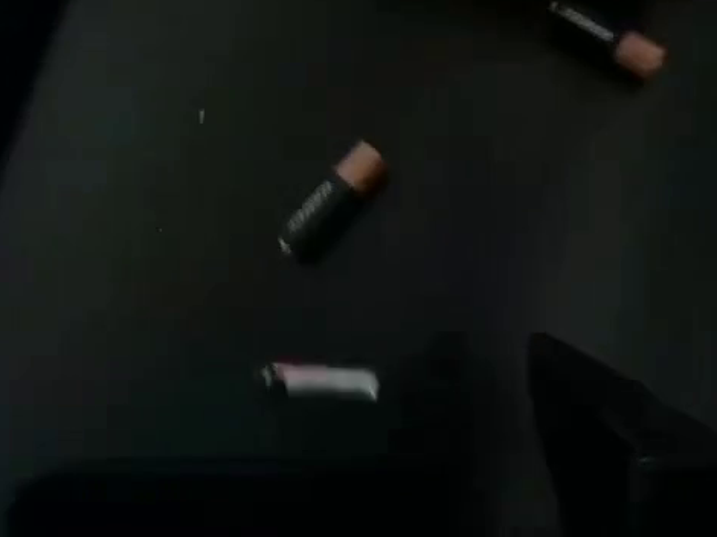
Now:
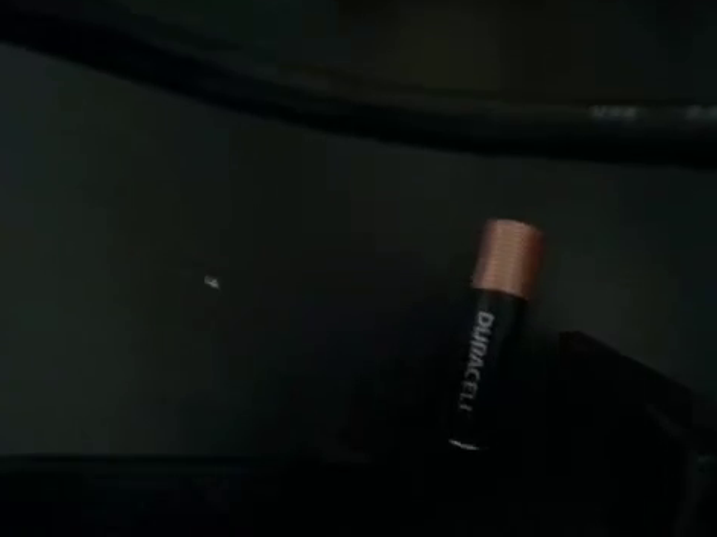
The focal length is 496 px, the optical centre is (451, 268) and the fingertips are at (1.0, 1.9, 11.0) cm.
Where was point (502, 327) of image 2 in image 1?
[335, 198]
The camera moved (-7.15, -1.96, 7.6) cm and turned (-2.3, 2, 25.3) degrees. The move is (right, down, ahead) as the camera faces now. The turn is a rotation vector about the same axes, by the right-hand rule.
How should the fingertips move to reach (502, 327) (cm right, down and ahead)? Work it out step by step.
In image 1: (335, 198)
Lens distortion: small
Corrected for the turn = (335, 198) rotated by (2.3, -2, -25.3) degrees = (293, 238)
Parallax in x = 293 - 502 = -209 px
Pixels from centre = 293 - 451 = -158 px
Depth = (focal length * move right - pixels from centre * move ahead) / parallax = (496 * (-7.15) - (-158) * 7.6) / (-209) = (-3546.4 - (-1200.8)) / (-209) = -2345.6 / (-209) = 11.2 cm
Right of the camera = (x - centre x) * depth / focal length = (502 - 451) * 11.2 / 496 = 1.2 cm
Down from the camera = (y - centre y) * depth / focal length = (327 - 268) * 11.2 / 496 = 1.3 cm
Offset = (right, down, depth) - fingertips = (1.2, 1.3, 11.2) - (1.0, 1.9, 11.0) = (0.2, -0.6, 0.2) cm
Would the fingertips close on that exact spot? yes
